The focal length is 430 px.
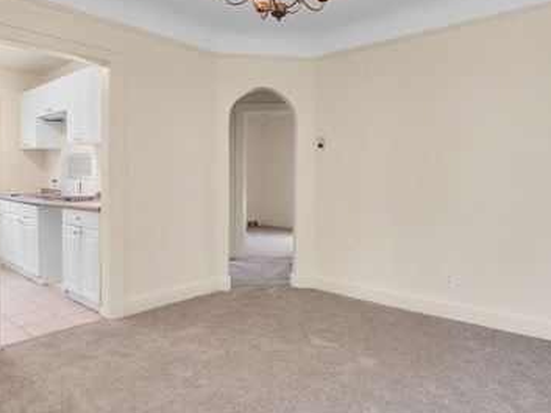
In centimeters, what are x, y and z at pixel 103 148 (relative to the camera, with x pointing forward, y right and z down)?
(324, -133, -45)

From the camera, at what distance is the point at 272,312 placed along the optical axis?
3.56 meters

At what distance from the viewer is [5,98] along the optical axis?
17.7 feet

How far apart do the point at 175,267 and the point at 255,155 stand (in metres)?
5.78

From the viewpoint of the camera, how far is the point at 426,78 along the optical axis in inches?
138

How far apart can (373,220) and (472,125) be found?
1100 millimetres

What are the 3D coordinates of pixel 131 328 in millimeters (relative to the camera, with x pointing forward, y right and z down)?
(3135, -1053, 876)

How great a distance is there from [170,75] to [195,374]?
94.2 inches

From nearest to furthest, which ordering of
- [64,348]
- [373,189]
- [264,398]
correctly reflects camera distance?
[264,398] < [64,348] < [373,189]

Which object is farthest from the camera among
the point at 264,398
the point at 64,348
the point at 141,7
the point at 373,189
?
the point at 373,189

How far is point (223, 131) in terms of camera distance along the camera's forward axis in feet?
13.3

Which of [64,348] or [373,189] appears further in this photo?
[373,189]

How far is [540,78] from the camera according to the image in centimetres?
303

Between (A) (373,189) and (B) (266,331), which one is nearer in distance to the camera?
(B) (266,331)

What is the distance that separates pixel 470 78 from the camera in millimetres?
3312

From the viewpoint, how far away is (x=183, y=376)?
7.96 feet

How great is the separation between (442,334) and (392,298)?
0.65 metres

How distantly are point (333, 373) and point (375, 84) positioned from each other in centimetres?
243

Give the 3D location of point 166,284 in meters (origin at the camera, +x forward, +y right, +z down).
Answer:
(3.72, -0.95, 0.66)

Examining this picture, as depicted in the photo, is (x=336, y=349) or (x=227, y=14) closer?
(x=336, y=349)

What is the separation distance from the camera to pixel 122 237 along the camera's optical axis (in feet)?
10.9

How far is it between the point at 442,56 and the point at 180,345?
2.88m

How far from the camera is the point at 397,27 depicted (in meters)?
3.62
